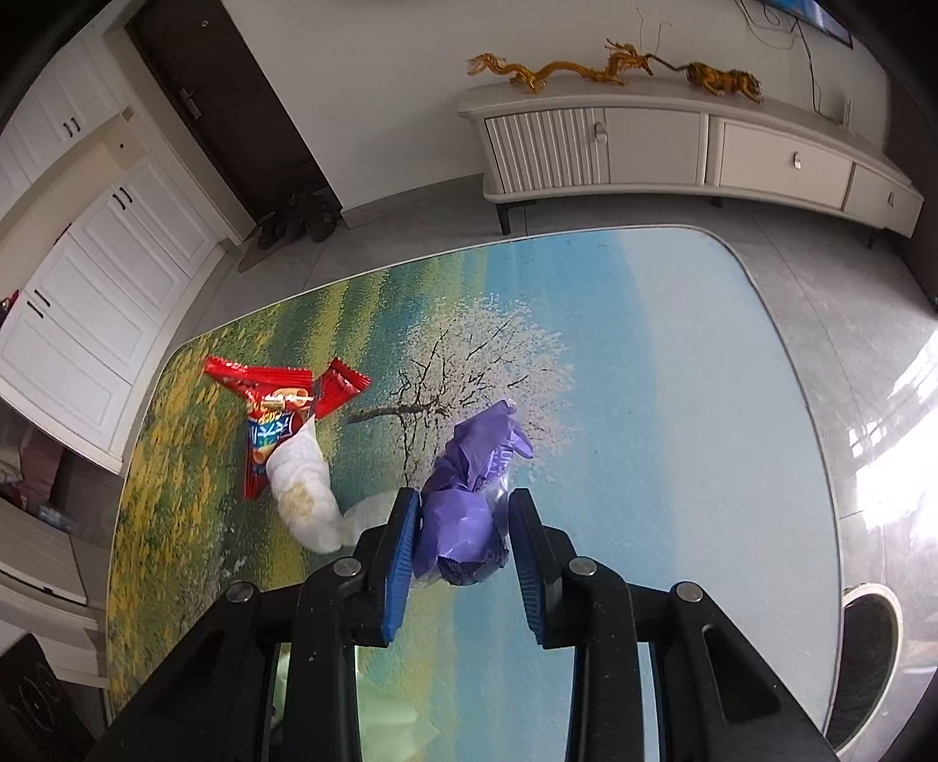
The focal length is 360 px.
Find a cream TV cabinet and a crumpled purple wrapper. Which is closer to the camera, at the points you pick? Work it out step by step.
Cream TV cabinet: at (675, 147), depth ≈ 62.1 cm
Crumpled purple wrapper: at (464, 522), depth ≈ 9.8 cm
Comparison: 9.8 < 62.1
Answer: crumpled purple wrapper
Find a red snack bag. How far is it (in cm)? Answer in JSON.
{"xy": [282, 405], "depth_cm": 17.0}
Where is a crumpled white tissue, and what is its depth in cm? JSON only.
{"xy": [305, 493], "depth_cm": 15.2}
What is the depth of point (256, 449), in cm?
16.9
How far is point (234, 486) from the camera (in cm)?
20.5
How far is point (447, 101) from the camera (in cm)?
80.8
